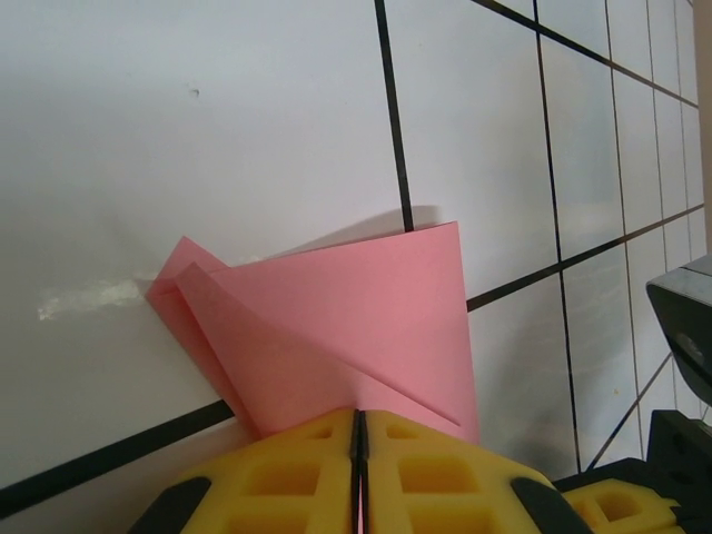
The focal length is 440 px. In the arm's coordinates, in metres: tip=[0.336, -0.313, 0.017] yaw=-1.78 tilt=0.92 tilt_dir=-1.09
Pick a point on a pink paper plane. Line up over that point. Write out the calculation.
Pink paper plane: at (356, 302)
Where the gripper would land: (336, 423)
Error right in the picture ≈ 0.005 m
Error up in the picture ≈ 0.027 m
Picture right, in the arm's axes = (cos(yaw), sin(yaw)) = (cos(-1.78), sin(-1.78)) = (-0.208, -0.978)
Picture up, in the arm's axes = (-sin(yaw), cos(yaw)) = (0.978, -0.208)
Move = error right × picture right + error up × picture up = 0.005 × (-0.208, -0.978) + 0.027 × (0.978, -0.208) = (0.025, -0.011) m
New position = tip + move = (0.336, -0.313) + (0.025, -0.011) = (0.361, -0.324) m
Distance to move = √(0.025² + (-0.011)²) = 0.027 m
Lined up already (within 0.02 m)? 0.027 ≥ 0.02, so no
